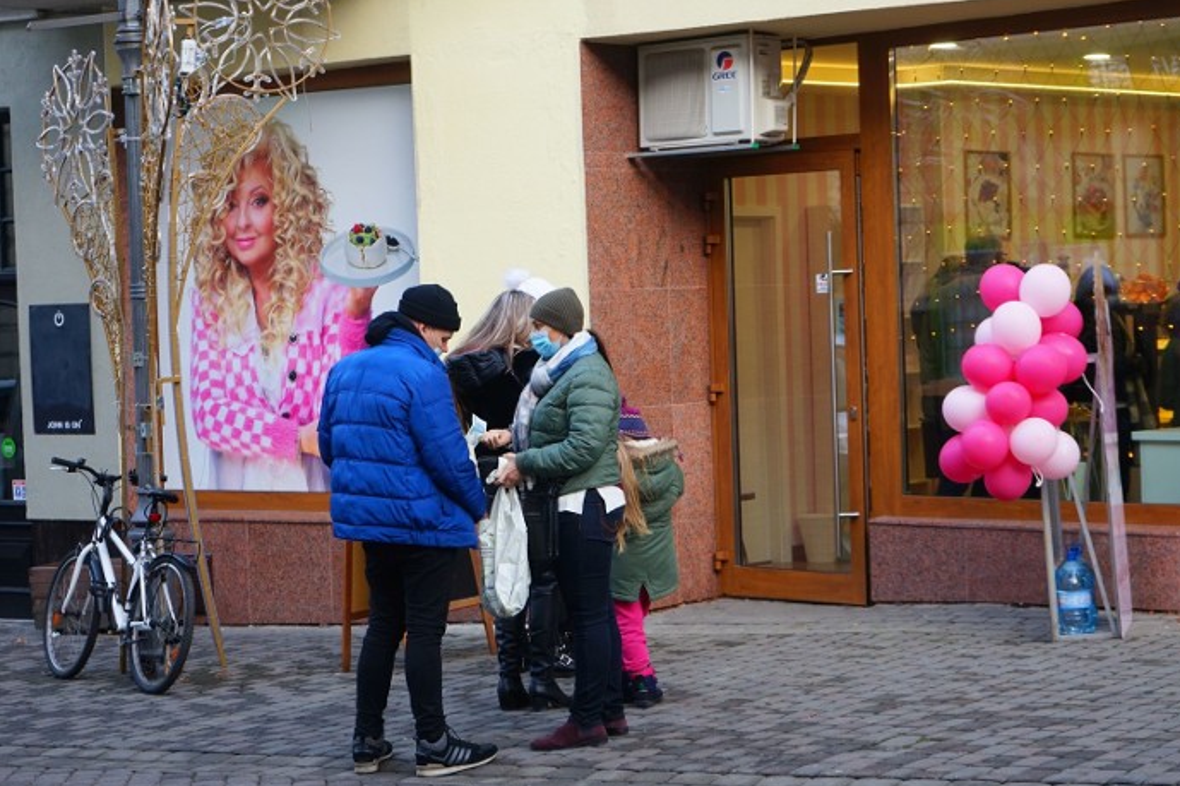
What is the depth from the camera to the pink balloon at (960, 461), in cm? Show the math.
Opposite edges: (948, 439), (972, 483)
Actual size across the line of sight ~ 24.9 cm
Size in the image = sqrt((972 - 948)**2 + (483 - 439)**2) = 50 px
Focal length ~ 2080 px
Distance = focal length * actual size / size in the image = 2080 * 24.9 / 50 = 1035.8 cm
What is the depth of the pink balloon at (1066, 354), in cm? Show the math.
Opposite edges: (1048, 333), (1077, 380)
Actual size across the line of sight ~ 26.7 cm
Size in the image = sqrt((1077 - 1048)**2 + (380 - 333)**2) = 55 px
Distance = focal length * actual size / size in the image = 2080 * 26.7 / 55 = 1009.7 cm
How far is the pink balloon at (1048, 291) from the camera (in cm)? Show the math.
Opposite edges: (1045, 263), (1045, 318)
Actual size across the line of sight ~ 26.5 cm
Size in the image = 318 - 263 = 55 px
Distance = focal length * actual size / size in the image = 2080 * 26.5 / 55 = 1002.2 cm
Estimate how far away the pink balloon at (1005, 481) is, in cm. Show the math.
Opposite edges: (990, 495), (1028, 467)
Actual size across the line of sight ~ 23.0 cm
Size in the image = sqrt((1028 - 990)**2 + (495 - 467)**2) = 47 px
Distance = focal length * actual size / size in the image = 2080 * 23.0 / 47 = 1017.9 cm
